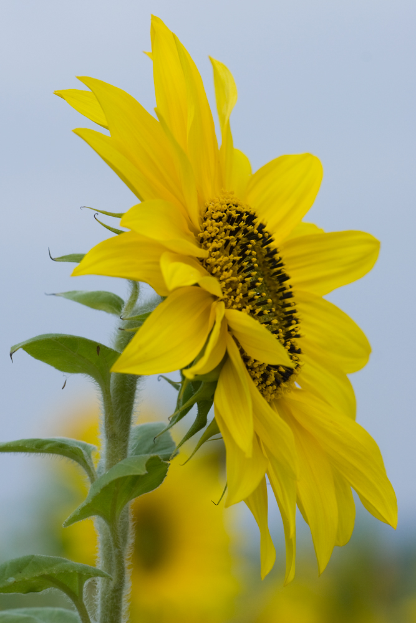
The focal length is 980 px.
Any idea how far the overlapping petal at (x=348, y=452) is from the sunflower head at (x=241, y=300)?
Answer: around 58 millimeters
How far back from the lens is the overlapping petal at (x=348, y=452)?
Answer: around 299 millimeters
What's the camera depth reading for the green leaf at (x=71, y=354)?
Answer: around 283 millimeters
